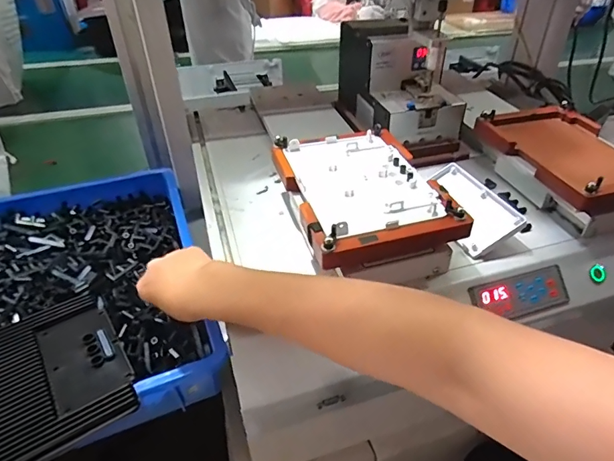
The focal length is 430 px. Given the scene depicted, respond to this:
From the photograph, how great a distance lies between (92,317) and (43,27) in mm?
1412

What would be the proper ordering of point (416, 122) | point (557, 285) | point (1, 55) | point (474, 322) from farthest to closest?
point (1, 55) > point (416, 122) > point (557, 285) > point (474, 322)

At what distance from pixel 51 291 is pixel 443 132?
55.7cm

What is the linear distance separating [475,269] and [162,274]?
0.319m

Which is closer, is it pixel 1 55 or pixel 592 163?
pixel 592 163

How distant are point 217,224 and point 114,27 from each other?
37.6 centimetres

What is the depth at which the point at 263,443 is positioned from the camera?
0.625m

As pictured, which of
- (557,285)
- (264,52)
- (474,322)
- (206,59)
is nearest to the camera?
(474,322)

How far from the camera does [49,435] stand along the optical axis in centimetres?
39.4

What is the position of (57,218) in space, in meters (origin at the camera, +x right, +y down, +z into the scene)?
(-0.371, -0.018, 0.683)

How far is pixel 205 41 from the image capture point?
1268 mm

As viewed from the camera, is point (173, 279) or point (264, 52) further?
point (264, 52)

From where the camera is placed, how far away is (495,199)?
0.495 metres

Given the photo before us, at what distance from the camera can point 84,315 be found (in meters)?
0.510

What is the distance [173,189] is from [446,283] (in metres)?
0.467

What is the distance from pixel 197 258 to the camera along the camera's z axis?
17.78 inches

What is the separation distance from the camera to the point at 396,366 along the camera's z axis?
29.7cm

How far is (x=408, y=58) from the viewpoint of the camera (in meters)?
0.616

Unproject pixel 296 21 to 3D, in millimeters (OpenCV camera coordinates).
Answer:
(-36, -832, 1728)

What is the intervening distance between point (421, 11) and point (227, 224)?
0.359 m

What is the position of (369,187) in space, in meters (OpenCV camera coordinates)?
(0.070, -0.047, 0.472)

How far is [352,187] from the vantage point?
1.542 feet

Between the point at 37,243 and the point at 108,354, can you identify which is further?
the point at 37,243
